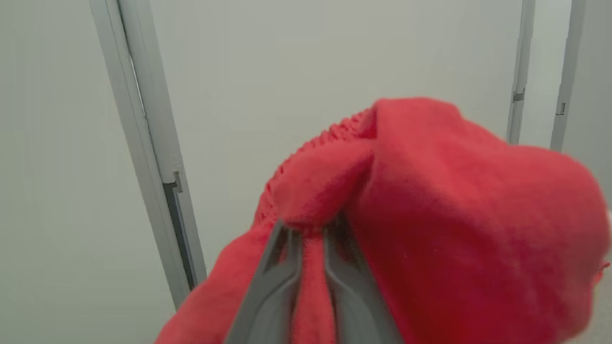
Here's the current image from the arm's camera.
Operator: So how far away from us is the spot at pixel (29,178) in this picture? Measure in centimetres.
Robot: 42.9
Operator: From where the camera sits, does the spot at pixel (538,68) lie nearer than the spot at pixel (456,26)? Return a boolean.
Robot: False
Operator: What's the depth of the spot at pixel (8,104) in this frame? Measure in centimetres.
Robot: 40.4
Operator: Tell me the distance between the camera and the spot at pixel (285,53). Measure in centimetres.
Robot: 58.6
Operator: In this picture, how far from the camera is the spot at pixel (574,102)? Measure in centimetres.
Robot: 93.7
Operator: Tell me how far into the scene the spot at pixel (537,76) sits, measured from the camera. Measure in centimetres.
Robot: 102.1
